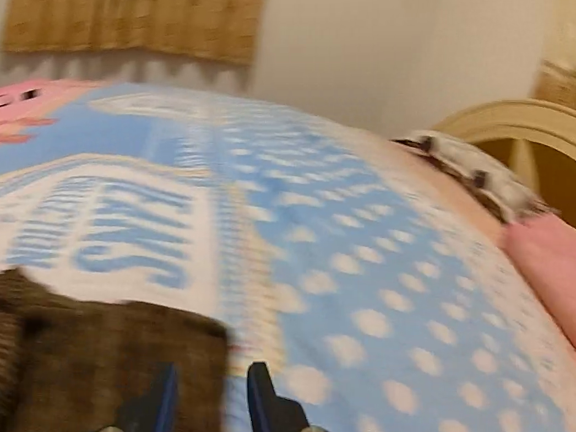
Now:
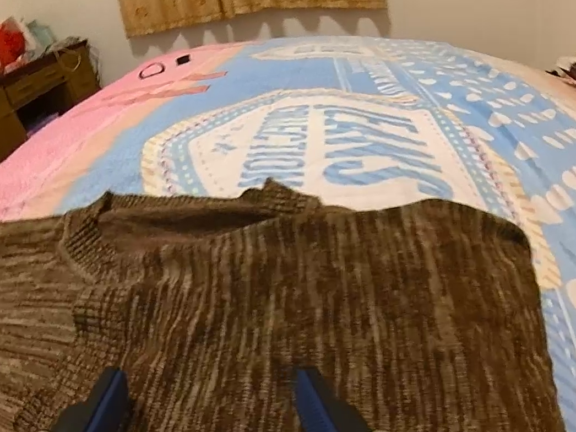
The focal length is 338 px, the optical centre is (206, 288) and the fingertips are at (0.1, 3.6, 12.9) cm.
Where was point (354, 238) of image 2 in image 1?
[59, 331]
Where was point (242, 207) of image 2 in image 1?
out of view
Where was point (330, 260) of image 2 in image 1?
[37, 349]
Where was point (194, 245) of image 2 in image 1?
out of view
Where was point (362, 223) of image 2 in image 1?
[69, 318]
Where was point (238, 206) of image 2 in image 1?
out of view
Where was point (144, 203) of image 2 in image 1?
out of view
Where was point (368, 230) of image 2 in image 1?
[72, 326]
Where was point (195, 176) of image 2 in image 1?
out of view
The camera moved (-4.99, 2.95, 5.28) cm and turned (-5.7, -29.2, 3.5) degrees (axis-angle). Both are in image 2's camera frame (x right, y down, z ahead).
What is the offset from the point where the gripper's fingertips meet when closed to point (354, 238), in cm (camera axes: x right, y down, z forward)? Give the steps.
Match in image 1: (59, 331)
Lens distortion: too large to triangulate
Depth ≈ 13.6 cm
Right of the camera ≈ 6.4 cm
Down from the camera ≈ -2.2 cm
From the fingertips = (right, down, depth) - fingertips = (6.4, -2.2, 13.6) - (0.1, 3.6, 12.9) = (6.3, -5.8, 0.7) cm
Between the fingers? no
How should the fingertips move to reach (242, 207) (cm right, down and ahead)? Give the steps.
Match in image 1: out of view, so can't triangulate
Depth ≈ 17.5 cm
Right of the camera = (x - centre x) * depth / focal length = (242 - 206) * 17.5 / 338 = 1.9 cm
Down from the camera = (y - centre y) * depth / focal length = (207 - 288) * 17.5 / 338 = -4.2 cm
From the fingertips = (right, down, depth) - fingertips = (1.9, -4.2, 17.5) - (0.1, 3.6, 12.9) = (1.8, -7.8, 4.6) cm
Between the fingers? no
